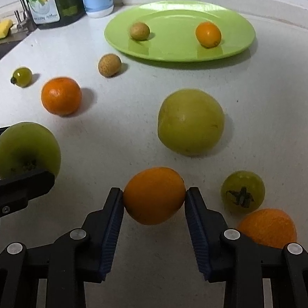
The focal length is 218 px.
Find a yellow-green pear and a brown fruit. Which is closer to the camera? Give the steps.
Yellow-green pear: at (190, 121), depth ≈ 14.1 cm
Brown fruit: at (109, 65), depth ≈ 23.2 cm
Comparison: 14.1 < 23.2
Closer: yellow-green pear
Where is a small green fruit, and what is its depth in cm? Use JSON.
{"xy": [22, 76], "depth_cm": 24.3}
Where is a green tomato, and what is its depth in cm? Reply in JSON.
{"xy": [243, 191], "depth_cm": 12.3}
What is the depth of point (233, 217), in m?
0.136
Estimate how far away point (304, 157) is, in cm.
15.9
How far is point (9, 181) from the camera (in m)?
0.096
